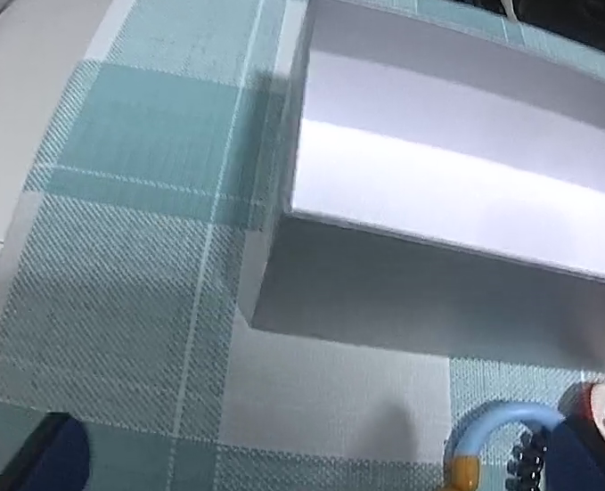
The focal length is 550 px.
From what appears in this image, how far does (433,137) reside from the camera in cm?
22.3

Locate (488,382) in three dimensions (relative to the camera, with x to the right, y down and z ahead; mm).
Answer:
(65, 47, 179)

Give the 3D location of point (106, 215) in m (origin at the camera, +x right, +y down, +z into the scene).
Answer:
(-0.068, -0.011, 0.182)

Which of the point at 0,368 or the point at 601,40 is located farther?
the point at 601,40

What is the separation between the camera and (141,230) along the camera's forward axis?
0.597 feet

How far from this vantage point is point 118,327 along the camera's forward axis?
163mm

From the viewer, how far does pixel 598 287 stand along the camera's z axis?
0.13 m

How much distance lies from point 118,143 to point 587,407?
0.644ft

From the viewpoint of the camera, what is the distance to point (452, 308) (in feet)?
0.49

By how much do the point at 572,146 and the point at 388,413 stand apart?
0.471 feet

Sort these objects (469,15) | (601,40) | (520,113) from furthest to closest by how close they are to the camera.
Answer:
(601,40), (469,15), (520,113)

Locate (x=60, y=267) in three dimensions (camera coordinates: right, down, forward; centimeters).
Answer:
(-8.0, 0.7, 16.8)

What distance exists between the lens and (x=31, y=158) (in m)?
0.69

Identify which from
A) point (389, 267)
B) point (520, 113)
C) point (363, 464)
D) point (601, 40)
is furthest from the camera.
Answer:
point (601, 40)

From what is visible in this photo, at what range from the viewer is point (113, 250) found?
17.6 cm

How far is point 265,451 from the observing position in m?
0.15

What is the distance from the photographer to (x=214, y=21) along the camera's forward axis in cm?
24.8

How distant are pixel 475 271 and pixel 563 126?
11.7cm

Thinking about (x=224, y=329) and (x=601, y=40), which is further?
(x=601, y=40)

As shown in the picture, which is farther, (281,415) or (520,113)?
(520,113)

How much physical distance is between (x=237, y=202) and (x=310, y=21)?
69mm

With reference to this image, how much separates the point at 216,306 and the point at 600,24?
0.49 metres

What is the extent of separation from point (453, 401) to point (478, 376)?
1.4 cm
